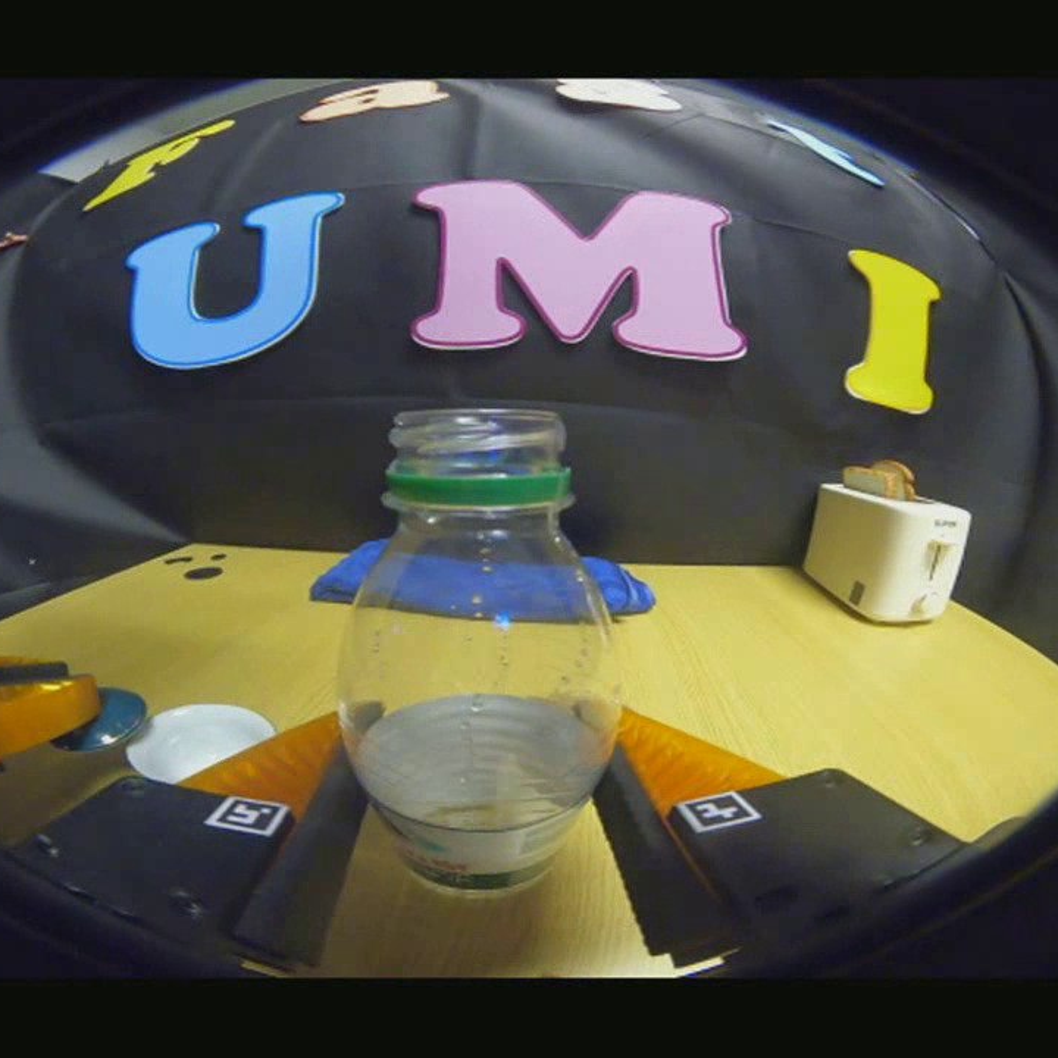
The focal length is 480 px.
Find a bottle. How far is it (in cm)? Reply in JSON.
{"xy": [476, 673], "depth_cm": 8.9}
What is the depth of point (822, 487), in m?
0.549
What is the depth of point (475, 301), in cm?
51.9
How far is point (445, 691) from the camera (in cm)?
8.9
